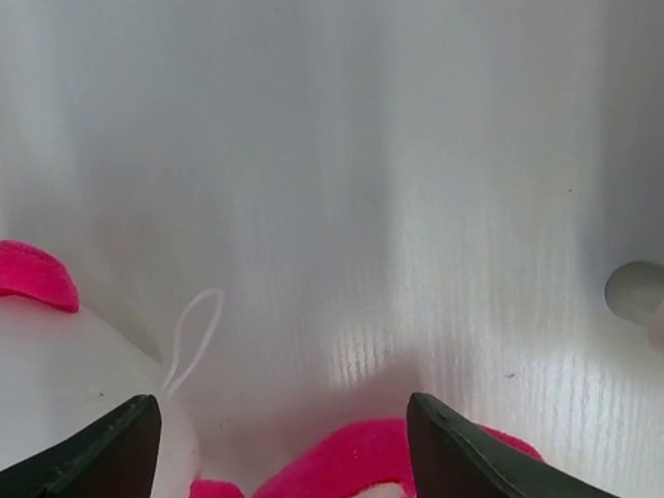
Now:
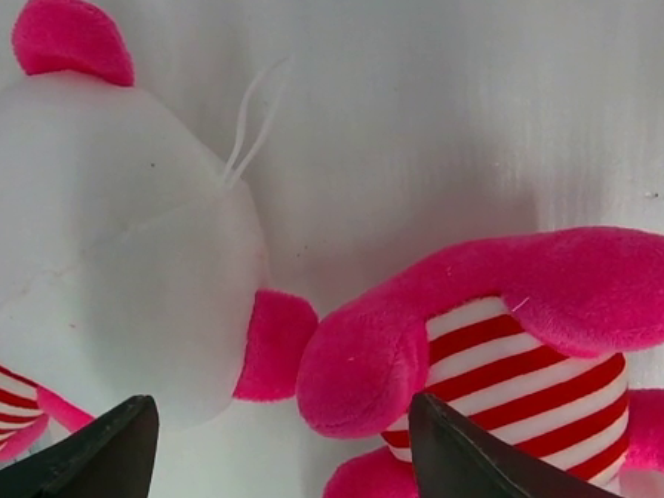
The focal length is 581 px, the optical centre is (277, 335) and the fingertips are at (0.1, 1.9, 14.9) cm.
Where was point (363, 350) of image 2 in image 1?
out of view
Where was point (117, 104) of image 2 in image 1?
[67, 329]
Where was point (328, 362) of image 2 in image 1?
out of view
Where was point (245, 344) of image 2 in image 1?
out of view
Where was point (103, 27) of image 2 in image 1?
[55, 273]
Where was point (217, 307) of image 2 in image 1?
out of view
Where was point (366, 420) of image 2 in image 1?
out of view
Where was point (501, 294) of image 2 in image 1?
[400, 481]
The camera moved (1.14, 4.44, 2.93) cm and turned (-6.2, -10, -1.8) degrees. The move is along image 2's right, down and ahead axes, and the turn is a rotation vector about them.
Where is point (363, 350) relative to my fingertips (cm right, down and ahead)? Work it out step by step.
In image 1: out of view, so can't triangulate
Estimated depth ≈ 16.9 cm
Right of the camera = (x − centre x) × depth / focal length = (363 − 277) × 16.9 / 581 = 2.5 cm
Down from the camera = (y − centre y) × depth / focal length = (350 − 335) × 16.9 / 581 = 0.4 cm
Offset = (right, down, depth) − fingertips = (2.5, 0.4, 16.9) − (0.1, 1.9, 14.9) = (2.4, -1.5, 2.0) cm
Would closing now pinch that exact spot? no
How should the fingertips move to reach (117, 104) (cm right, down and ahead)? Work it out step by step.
In image 1: (67, 329)
Lens distortion: small
Without the rotation = (67, 329) rotated by (6.2, 10, 1.8) degrees = (176, 263)
Shift in y = 263 − 104 = 159 px
Pixels from centre = 263 − 335 = -72 px
Depth = (focal length × move down − pixels from centre × move ahead) / shift = (581 × 4.44 − (-72) × 2.93) / 159 = (2579.64 − (-210.96)) / 159 = 2790.6 / 159 = 17.6 cm
Right of the camera = (x − centre x) × depth / focal length = (117 − 277) × 17.6 / 581 = -4.8 cm
Down from the camera = (y − centre y) × depth / focal length = (104 − 335) × 17.6 / 581 = -7.0 cm
Offset = (right, down, depth) − fingertips = (-4.8, -7.0, 17.6) − (0.1, 1.9, 14.9) = (-4.9, -8.9, 2.7) cm
Would closing now pinch that exact spot? no
